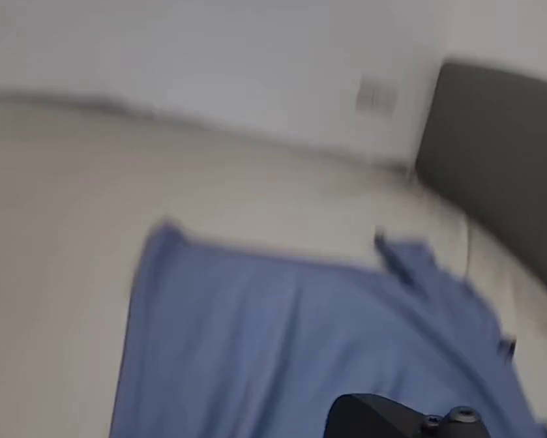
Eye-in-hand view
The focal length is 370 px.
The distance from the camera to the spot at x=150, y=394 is 0.309 metres.
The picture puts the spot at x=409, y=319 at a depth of 0.566 metres.
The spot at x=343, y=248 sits 0.722 metres from the camera.
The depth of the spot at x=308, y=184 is 1.018 metres.
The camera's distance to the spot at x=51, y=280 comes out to 0.387 metres.
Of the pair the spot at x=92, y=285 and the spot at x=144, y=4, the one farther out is the spot at x=144, y=4.
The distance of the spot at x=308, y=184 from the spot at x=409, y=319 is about 0.529 metres.
